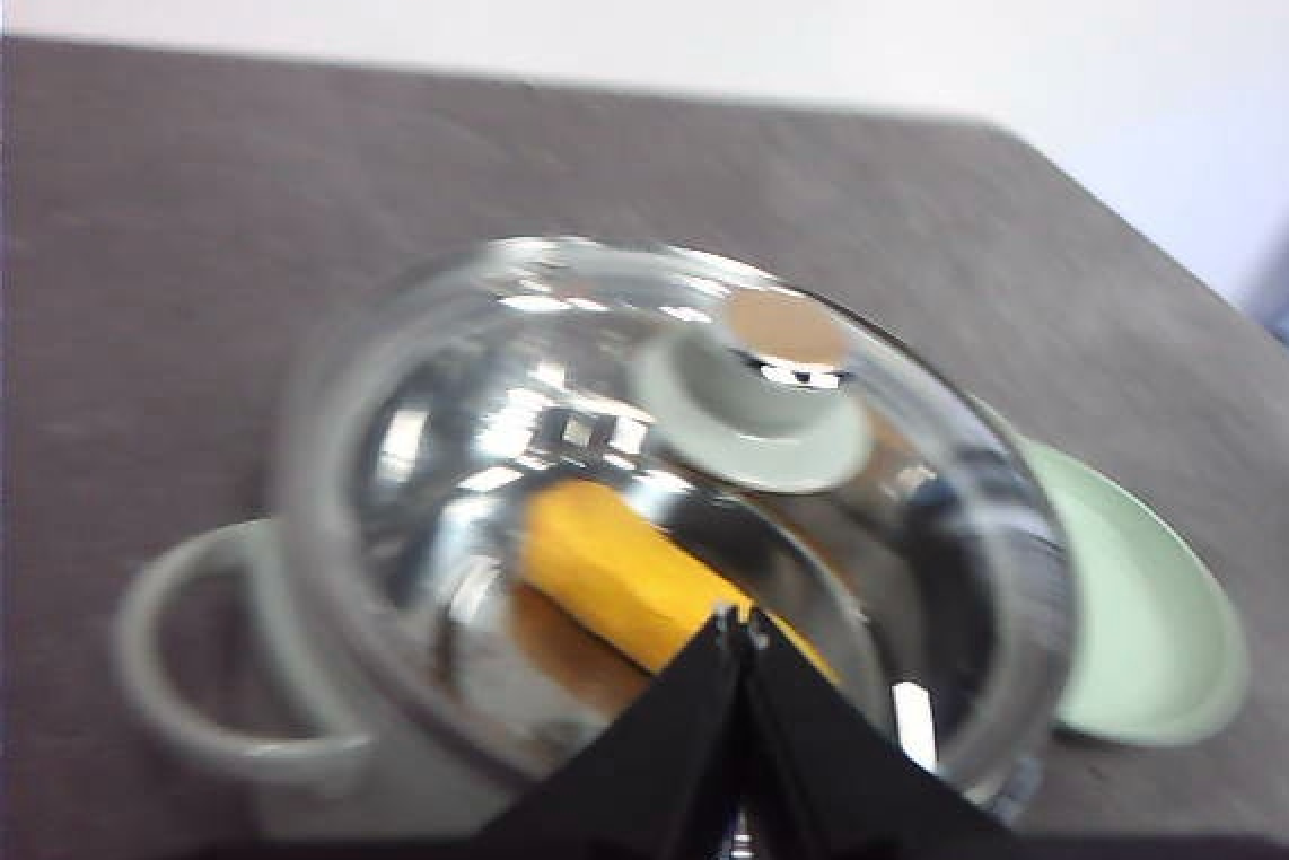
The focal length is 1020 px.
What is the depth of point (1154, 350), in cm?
80.7
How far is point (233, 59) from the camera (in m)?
0.686
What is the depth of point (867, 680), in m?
0.393
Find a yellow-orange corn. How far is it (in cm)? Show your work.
Pixel: (621, 569)
Edge pixels: (585, 624), (659, 530)
Apparent span = √((659 - 585)² + (624 - 530)²) = 120 px
Physical span ≈ 4.2 cm
Distance = focal length × physical span / apparent span = 1020 × 4.2 / 120 = 35.7 cm
